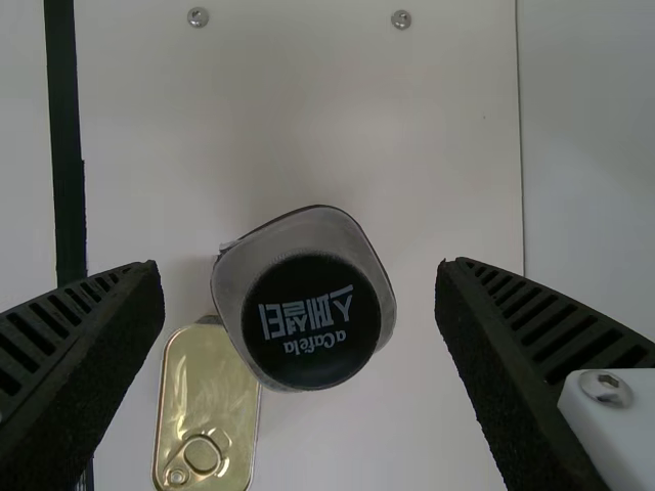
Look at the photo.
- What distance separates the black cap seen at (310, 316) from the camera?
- 11.1 cm.
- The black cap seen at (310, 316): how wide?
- 3.8 cm.
